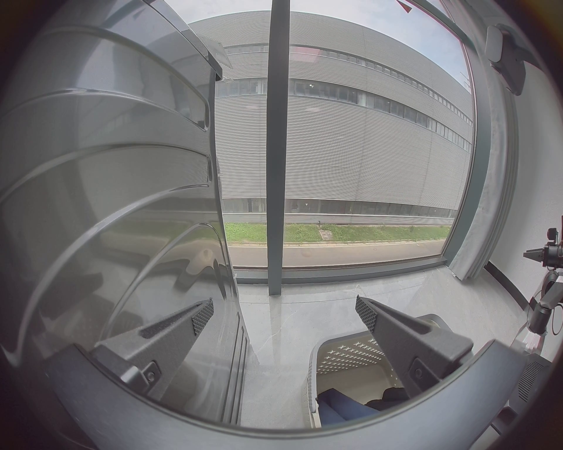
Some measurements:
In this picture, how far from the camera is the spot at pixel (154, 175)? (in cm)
Maybe 10.6cm.

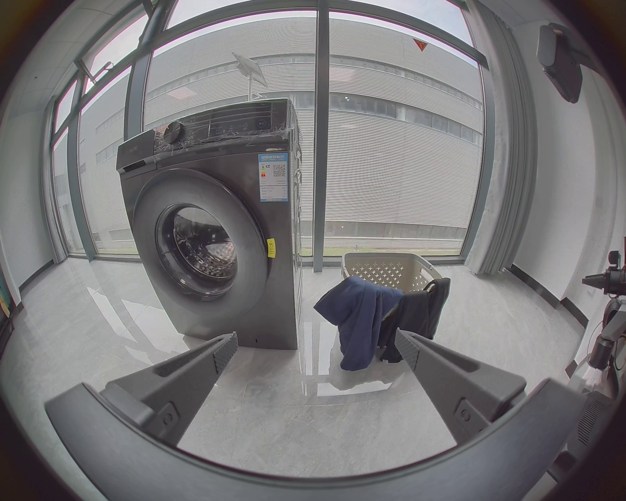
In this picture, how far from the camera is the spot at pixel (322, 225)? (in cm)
Maybe 106.4cm.

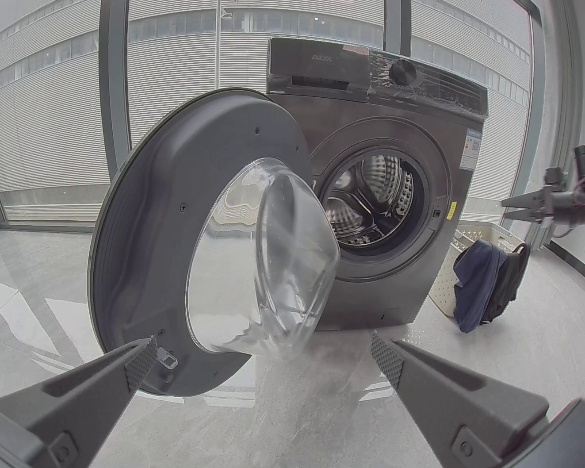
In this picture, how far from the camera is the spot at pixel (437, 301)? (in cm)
Maybe 93.4cm.

